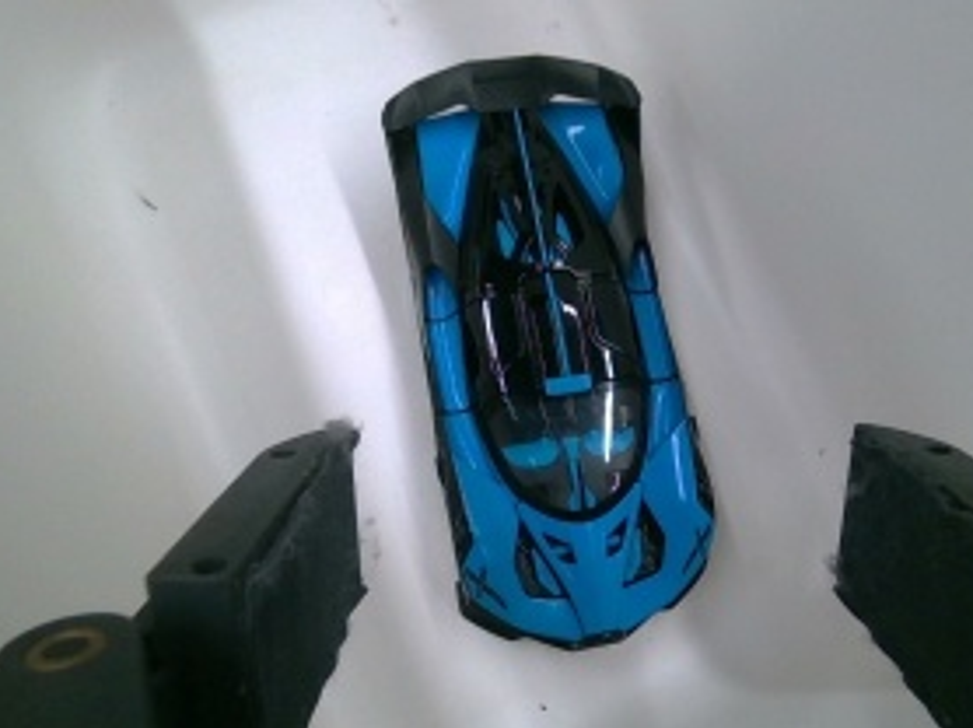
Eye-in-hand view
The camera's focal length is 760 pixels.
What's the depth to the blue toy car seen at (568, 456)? 18.9 centimeters
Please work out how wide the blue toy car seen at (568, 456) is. 6.2 centimeters
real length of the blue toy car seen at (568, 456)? 15.2 centimeters
